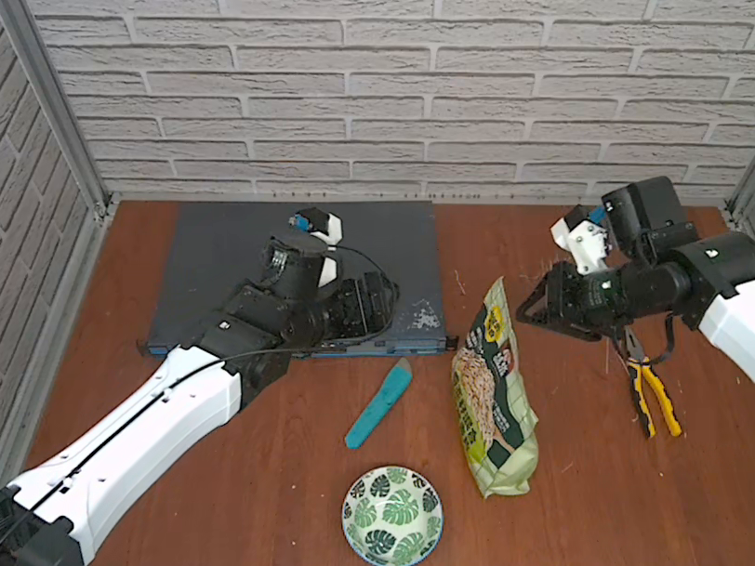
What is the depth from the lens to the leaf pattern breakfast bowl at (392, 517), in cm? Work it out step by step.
Opposite edges: (340, 517), (443, 517)
True size ≈ 12.8 cm
Apparent size = 443 - 340 = 103 px
Focal length ≈ 670 px
Depth = focal length · true size / apparent size = 670 · 12.8 / 103 = 83.3 cm
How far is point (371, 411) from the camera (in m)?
0.957
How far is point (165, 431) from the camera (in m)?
0.504
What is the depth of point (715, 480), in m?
0.913
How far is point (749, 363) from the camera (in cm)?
53.0
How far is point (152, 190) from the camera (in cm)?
125.8
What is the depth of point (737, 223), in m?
1.266
